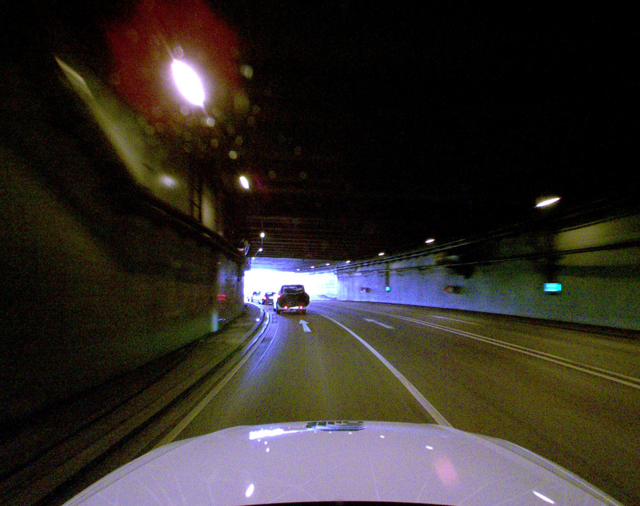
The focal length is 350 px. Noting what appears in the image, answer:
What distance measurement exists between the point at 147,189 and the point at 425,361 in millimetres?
6533

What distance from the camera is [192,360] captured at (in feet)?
23.8

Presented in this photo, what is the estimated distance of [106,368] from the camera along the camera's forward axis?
5.53 meters

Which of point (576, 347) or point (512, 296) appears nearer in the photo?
point (576, 347)

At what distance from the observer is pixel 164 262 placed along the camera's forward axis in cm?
781

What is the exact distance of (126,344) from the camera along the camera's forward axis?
6152mm

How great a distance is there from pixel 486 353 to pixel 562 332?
4.67 metres

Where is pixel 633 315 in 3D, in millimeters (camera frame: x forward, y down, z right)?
(10558, 1935, 9796)

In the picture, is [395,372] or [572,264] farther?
[572,264]

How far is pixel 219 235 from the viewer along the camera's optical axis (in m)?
13.1

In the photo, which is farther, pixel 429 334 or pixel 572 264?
pixel 572 264

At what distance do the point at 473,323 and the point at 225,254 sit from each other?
10.1m

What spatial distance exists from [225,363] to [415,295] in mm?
23010

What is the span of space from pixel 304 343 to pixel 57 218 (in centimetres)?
673

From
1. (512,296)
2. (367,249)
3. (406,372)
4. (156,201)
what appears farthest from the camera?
(367,249)

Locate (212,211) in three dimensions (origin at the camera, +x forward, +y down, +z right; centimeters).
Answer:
(1212, -135, -357)

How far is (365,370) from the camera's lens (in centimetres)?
644

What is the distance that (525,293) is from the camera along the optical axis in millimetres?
15834

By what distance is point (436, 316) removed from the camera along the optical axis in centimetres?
1686

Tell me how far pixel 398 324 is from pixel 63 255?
11855 mm

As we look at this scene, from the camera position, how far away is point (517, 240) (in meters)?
16.7

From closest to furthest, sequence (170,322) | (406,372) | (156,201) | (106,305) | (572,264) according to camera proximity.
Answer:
(106,305), (406,372), (156,201), (170,322), (572,264)

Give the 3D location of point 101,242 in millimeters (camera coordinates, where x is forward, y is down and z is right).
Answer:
(5621, -139, -3384)
